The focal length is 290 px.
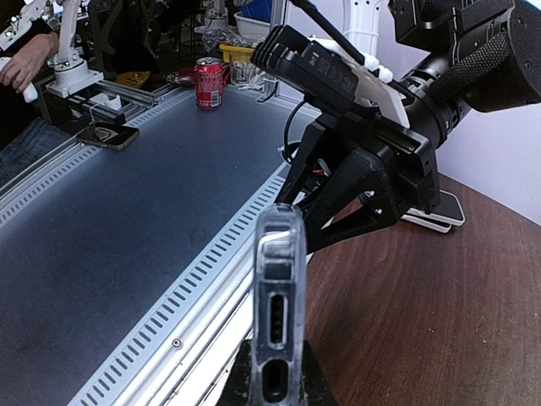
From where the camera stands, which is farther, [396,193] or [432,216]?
[432,216]

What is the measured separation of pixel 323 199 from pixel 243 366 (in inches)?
4.67

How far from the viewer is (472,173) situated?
1.782ft

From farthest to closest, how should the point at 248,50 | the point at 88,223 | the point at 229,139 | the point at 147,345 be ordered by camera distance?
the point at 248,50, the point at 229,139, the point at 88,223, the point at 147,345

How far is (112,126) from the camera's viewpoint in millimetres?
555

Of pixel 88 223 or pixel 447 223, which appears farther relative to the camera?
pixel 447 223

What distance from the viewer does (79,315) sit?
0.278m

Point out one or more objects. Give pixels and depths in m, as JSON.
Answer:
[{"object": "case", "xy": [279, 296], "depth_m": 0.056}]

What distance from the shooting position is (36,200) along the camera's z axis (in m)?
0.394

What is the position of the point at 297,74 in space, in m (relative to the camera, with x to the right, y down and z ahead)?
(0.010, -0.057, 0.121)

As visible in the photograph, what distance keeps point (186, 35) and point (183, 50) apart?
8.09 inches

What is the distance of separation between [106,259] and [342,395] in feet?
1.118

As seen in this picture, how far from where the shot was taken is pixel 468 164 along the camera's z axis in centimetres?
54.1

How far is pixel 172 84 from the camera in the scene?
73.2 cm

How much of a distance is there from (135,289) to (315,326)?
22.4cm

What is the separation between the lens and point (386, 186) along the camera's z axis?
161mm

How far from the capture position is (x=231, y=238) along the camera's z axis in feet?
1.283

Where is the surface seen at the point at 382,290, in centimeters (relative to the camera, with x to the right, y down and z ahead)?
(14.5, 12.0, 35.4)
